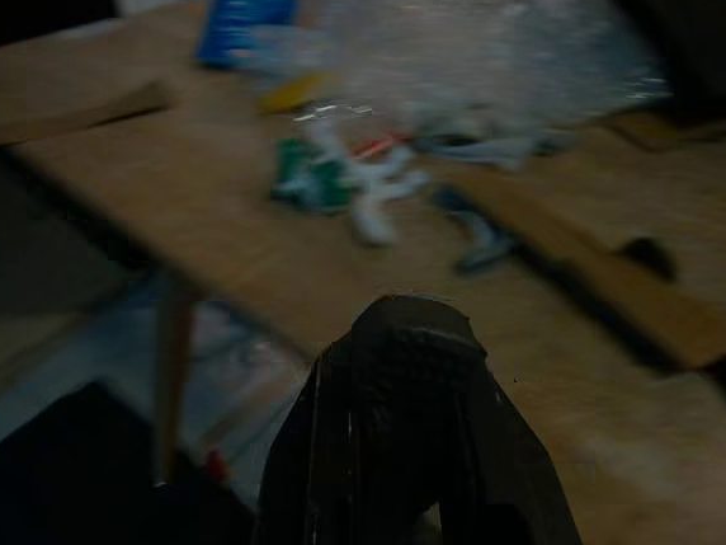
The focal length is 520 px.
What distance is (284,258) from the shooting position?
0.813ft

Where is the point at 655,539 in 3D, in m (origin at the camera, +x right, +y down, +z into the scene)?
(0.092, 0.084, 0.165)

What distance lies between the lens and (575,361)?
209 mm

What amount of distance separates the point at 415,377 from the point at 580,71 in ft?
1.047

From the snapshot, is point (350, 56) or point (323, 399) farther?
point (350, 56)

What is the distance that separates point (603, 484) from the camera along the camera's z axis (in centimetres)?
17.6

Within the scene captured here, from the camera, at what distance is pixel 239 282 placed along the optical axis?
9.31 inches

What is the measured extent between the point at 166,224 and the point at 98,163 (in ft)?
0.259

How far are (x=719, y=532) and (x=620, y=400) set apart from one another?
0.048 m

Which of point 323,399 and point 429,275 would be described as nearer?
point 323,399

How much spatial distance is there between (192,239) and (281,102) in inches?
5.02

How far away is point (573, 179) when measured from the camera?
30.2 centimetres

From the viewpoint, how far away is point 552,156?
315 mm

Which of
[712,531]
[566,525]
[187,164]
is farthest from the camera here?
[187,164]

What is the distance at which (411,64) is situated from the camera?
1.030ft

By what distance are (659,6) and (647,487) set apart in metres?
0.298

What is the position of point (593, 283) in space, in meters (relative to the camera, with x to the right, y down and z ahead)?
(0.099, 0.005, 0.226)

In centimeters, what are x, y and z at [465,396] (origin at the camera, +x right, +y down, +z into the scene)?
(1.5, 1.8, 7.5)

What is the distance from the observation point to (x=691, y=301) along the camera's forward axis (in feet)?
0.753

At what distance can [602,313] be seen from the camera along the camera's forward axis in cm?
22.2

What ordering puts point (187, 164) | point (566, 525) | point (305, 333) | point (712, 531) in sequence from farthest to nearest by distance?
point (187, 164)
point (305, 333)
point (712, 531)
point (566, 525)

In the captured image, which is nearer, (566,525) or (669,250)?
(566,525)

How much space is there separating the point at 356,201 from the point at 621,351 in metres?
0.140
